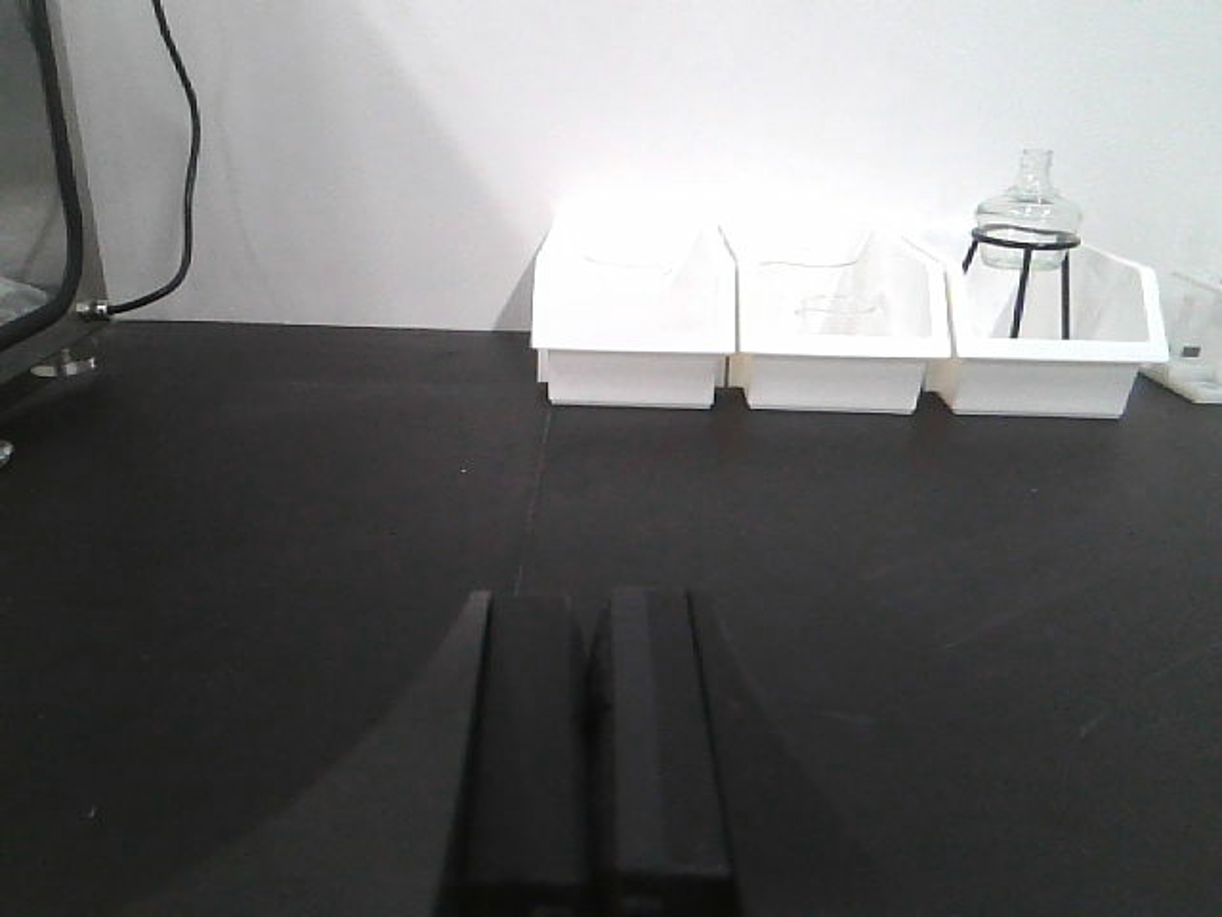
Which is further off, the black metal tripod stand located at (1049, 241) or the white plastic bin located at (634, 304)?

The white plastic bin is the farther one.

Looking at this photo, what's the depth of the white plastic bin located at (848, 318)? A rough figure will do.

I'd say 777 mm.

